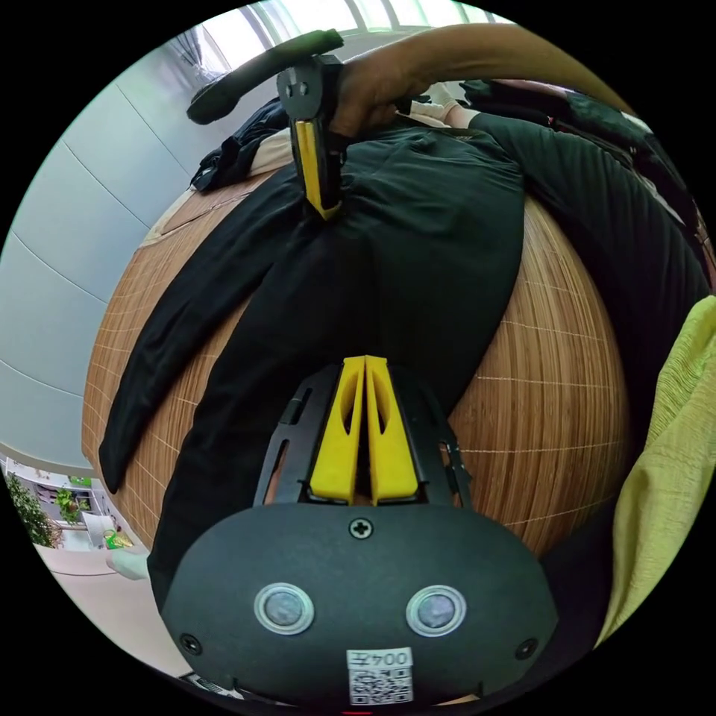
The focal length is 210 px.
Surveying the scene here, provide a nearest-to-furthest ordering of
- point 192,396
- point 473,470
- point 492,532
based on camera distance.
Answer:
point 492,532 → point 473,470 → point 192,396

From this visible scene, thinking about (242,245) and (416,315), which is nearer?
(416,315)

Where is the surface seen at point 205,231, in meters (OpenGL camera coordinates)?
(-0.417, 0.352, -0.402)

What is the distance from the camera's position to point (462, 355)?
20.1 centimetres

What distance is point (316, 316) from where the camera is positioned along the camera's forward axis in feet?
0.731

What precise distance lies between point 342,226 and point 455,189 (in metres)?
0.193

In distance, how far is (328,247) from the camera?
244mm

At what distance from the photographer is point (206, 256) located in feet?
1.051

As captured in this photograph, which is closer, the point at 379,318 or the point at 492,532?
the point at 492,532

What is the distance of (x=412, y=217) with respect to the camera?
236 millimetres

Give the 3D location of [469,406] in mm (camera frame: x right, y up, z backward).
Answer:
(109, -43, -198)

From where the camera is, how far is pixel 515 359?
0.201m

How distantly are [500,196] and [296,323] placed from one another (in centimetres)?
38.7

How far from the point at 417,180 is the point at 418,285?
22.1 centimetres

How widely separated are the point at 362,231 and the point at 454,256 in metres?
0.119

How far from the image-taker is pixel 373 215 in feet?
0.807

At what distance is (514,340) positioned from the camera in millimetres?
207

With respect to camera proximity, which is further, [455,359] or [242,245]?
[242,245]

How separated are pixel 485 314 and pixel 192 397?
1.353ft

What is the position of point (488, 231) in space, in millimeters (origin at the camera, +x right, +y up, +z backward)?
(173, 182, -226)

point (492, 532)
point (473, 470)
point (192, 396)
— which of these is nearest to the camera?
point (492, 532)

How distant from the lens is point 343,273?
23.1cm

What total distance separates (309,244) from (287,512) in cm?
29.7
